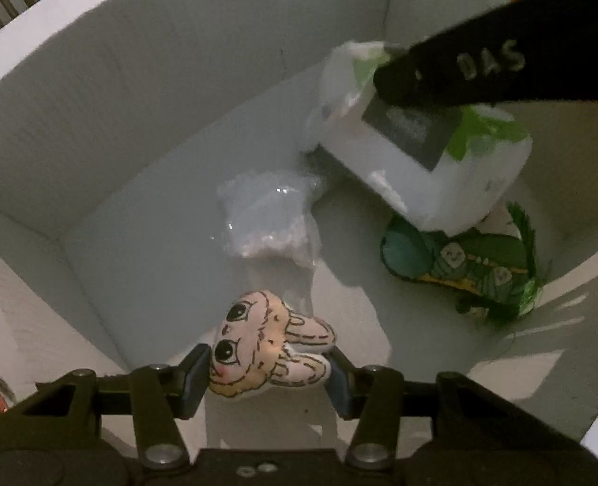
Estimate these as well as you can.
What's the distance to the bunny plush seen at 267,345 from the camera position? [cm]
12.2 centimeters

Estimate how far from the lens the spot at pixel 148,345 is. [cm]
15.8 centimeters

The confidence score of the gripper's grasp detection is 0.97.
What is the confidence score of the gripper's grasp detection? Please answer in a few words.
0.97

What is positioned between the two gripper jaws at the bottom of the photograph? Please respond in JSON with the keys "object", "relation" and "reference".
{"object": "plush toy with a cartoon face and long ears", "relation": "between", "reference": "gripper jaws"}

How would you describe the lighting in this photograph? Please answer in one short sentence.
The scene is dimly lit, with some brighter patches of light and shadows inside the container.

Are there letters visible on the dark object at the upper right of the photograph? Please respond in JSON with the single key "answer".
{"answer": "yes"}

